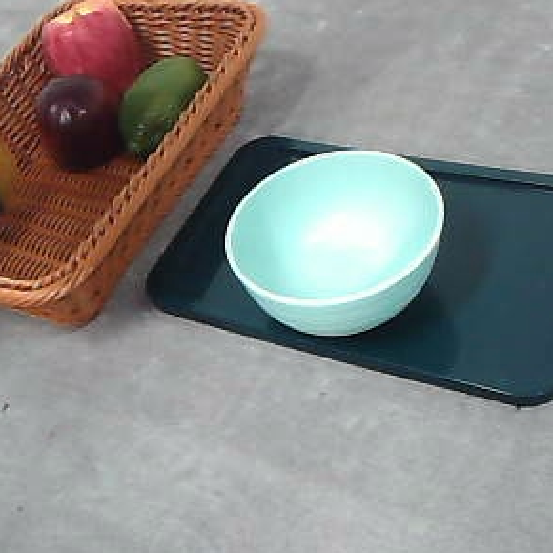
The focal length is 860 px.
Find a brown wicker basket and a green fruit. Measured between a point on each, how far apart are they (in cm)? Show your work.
Brown wicker basket: pixel (103, 227), depth ≈ 51.1 cm
Green fruit: pixel (155, 100), depth ≈ 57.9 cm
Difference in the image plane ≈ 10.2 cm
Depth difference = 57.9 - 51.1 = 6.8 cm
Total distance = √(difference in the image plane² + depth difference²) = √(10.2² + 6.8²) = 12.3 cm
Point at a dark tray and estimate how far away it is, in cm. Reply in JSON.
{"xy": [498, 327], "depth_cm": 47.1}
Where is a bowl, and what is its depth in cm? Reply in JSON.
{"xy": [332, 241], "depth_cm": 52.4}
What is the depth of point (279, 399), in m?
0.48
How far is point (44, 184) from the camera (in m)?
0.64
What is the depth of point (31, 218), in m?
0.62
